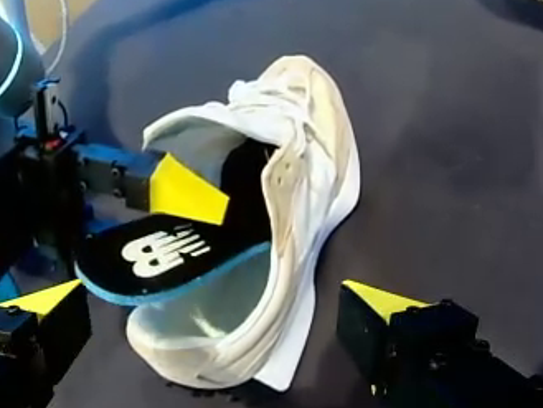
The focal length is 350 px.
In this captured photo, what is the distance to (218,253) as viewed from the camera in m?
0.159

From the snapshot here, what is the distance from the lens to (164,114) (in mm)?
417

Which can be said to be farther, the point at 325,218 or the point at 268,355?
the point at 325,218

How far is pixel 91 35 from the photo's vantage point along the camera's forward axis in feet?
2.190

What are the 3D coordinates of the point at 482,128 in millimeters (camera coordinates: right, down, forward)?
(193, -59, 268)

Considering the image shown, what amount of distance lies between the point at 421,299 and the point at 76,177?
0.237 meters

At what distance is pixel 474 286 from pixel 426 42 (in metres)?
0.261

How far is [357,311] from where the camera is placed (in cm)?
10.1

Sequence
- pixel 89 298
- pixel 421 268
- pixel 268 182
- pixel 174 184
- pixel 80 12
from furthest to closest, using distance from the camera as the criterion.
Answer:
pixel 80 12
pixel 89 298
pixel 421 268
pixel 268 182
pixel 174 184

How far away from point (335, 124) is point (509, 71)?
8.39 inches

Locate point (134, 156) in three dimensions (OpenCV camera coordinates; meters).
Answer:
(-0.067, -0.023, 0.162)

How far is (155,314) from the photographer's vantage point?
17.8cm

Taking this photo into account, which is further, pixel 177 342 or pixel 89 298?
pixel 89 298

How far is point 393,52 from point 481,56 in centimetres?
10.1

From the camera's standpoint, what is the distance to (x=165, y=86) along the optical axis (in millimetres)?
447

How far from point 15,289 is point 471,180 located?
51.5 centimetres

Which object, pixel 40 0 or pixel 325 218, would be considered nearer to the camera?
pixel 325 218

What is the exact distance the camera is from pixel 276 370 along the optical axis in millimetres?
222

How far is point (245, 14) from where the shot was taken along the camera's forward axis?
0.470m

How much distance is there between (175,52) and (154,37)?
0.317 ft

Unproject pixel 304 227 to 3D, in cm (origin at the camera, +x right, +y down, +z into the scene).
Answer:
(2.0, 1.4, 20.7)

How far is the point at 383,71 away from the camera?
0.333m

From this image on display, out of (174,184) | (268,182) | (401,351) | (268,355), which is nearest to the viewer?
(401,351)
